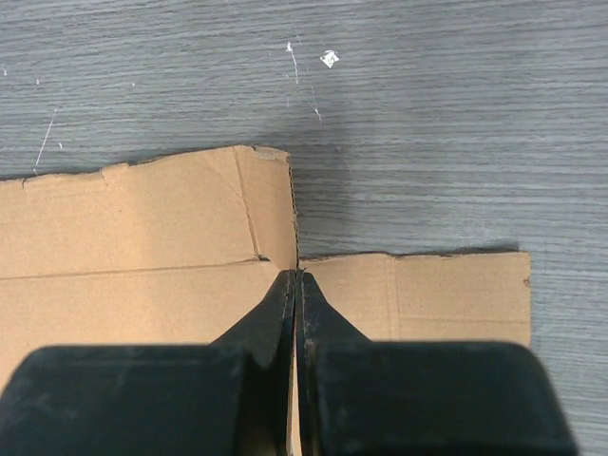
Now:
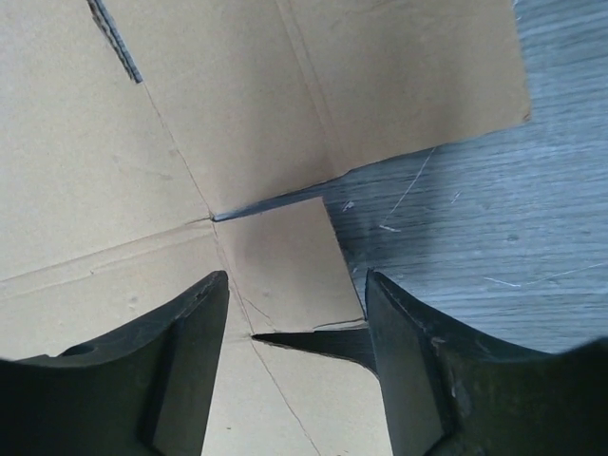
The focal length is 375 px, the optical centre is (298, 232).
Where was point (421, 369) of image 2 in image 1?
on the gripper
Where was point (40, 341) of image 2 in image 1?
out of view
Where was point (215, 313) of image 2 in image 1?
on the gripper
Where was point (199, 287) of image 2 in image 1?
on the gripper
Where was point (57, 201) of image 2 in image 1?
out of view
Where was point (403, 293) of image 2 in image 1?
on the gripper
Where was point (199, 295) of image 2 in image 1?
on the gripper
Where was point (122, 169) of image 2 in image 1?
out of view
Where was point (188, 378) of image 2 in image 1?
on the gripper
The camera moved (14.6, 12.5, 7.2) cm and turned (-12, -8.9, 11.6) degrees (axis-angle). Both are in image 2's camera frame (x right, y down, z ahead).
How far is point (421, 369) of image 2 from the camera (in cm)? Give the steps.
Match in image 1: it moves with the camera, so can't triangulate
Estimated depth ≈ 7.9 cm
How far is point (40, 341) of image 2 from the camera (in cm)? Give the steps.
Match in image 1: out of view, so can't triangulate
Estimated depth ≈ 24.8 cm
